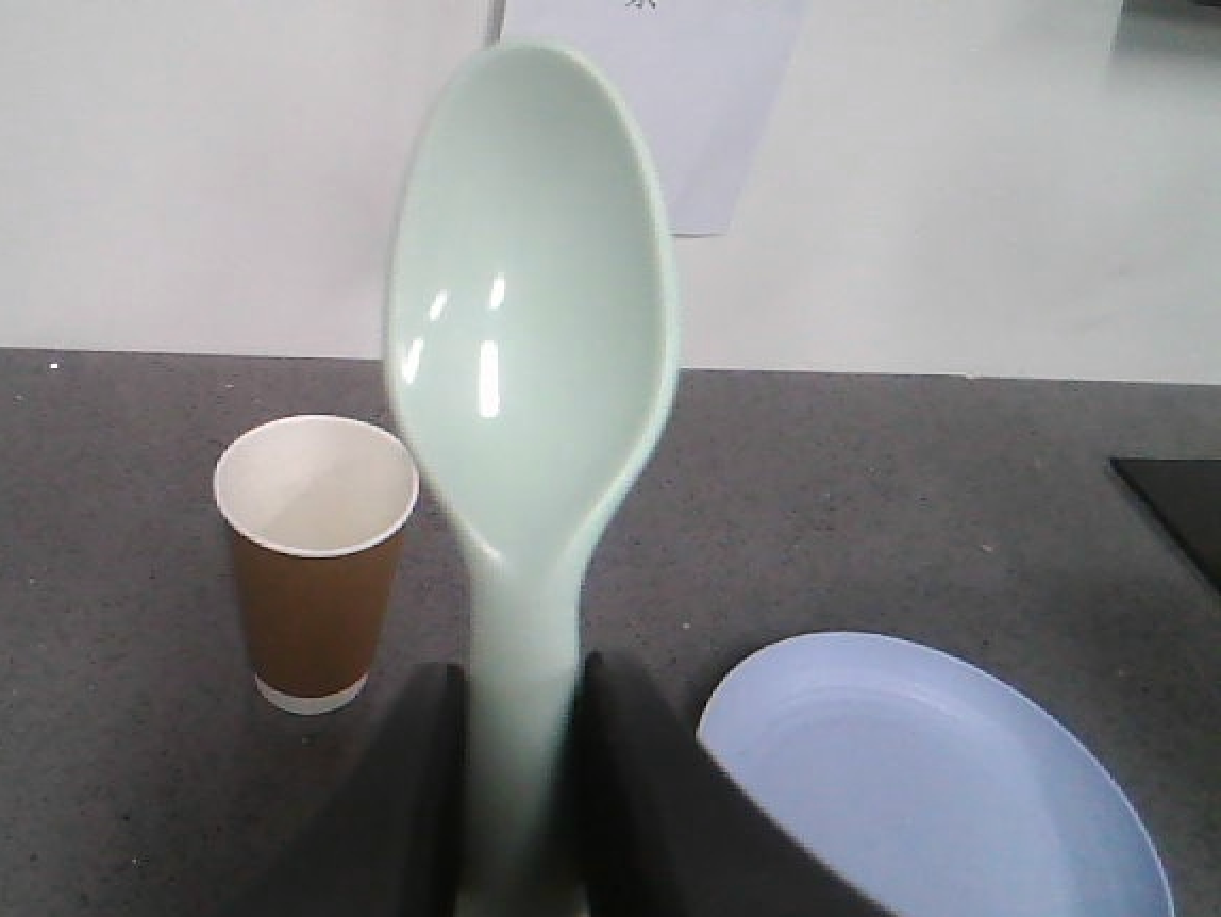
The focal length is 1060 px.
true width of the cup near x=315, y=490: 0.072 metres
